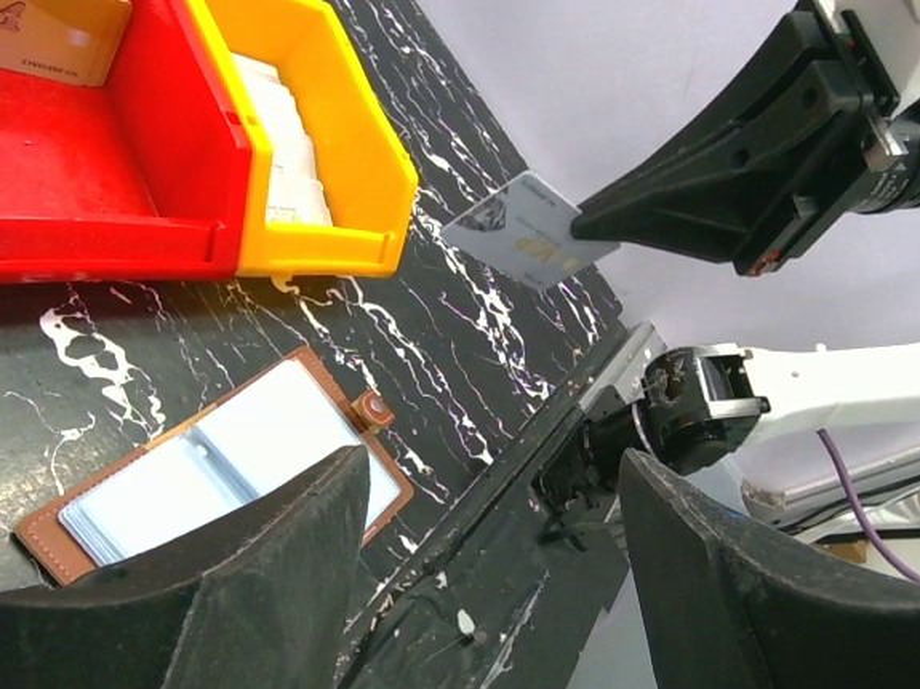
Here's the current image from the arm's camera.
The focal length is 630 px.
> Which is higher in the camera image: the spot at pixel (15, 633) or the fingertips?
The fingertips
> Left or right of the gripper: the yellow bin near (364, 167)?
Left
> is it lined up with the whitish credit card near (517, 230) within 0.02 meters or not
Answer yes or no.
No
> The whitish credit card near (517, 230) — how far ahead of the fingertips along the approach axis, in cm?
16 centimeters
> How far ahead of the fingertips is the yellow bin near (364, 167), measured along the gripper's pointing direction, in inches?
12 inches
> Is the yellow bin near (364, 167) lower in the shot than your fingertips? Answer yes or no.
No
